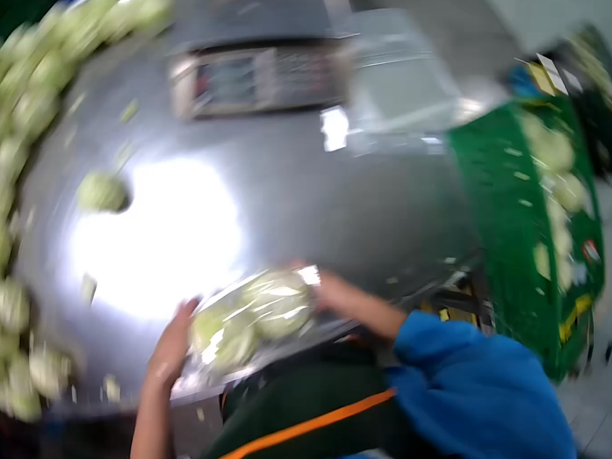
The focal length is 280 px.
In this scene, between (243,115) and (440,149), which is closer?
(243,115)

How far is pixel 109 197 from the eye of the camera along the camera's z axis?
1.299 feet

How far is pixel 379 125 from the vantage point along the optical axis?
22.03 inches

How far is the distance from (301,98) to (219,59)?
173 mm

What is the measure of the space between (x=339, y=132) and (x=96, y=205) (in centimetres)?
48.4

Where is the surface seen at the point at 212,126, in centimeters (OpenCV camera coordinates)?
(-17.9, -19.7, 48.1)

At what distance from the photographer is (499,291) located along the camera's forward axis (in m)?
0.556

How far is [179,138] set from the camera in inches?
18.80

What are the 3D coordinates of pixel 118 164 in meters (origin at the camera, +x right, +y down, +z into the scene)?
(-0.369, -0.128, 0.446)

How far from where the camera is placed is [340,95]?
1.642ft

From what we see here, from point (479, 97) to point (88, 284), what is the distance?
3.923 feet

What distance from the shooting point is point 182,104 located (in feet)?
1.439

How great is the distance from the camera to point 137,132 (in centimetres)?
46.0

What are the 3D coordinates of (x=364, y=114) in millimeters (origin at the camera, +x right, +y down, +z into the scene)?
(125, -247, 551)

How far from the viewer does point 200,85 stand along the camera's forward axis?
0.426 meters

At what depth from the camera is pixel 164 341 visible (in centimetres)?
31.7

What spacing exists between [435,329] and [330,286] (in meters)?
0.165

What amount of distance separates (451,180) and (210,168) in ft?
1.770

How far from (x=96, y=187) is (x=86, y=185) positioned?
26 mm

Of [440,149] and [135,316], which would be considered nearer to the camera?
[135,316]
